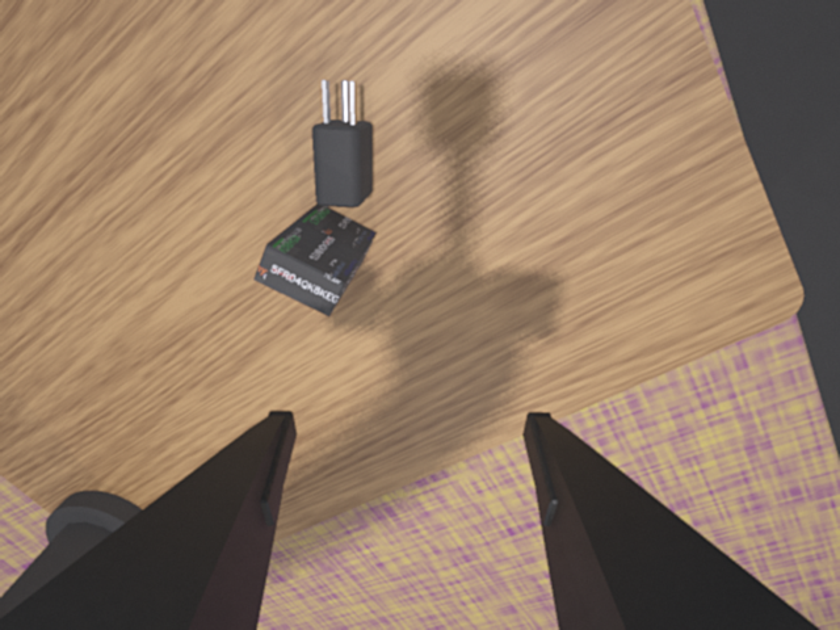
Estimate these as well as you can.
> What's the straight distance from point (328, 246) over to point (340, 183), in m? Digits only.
0.030
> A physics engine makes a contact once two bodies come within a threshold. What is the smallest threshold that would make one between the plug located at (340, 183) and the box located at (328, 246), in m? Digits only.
0.011
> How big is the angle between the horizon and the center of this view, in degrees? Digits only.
63
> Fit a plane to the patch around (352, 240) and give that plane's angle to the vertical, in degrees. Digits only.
0
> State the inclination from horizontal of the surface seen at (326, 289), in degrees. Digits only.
0
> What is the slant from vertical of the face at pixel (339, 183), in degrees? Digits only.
90
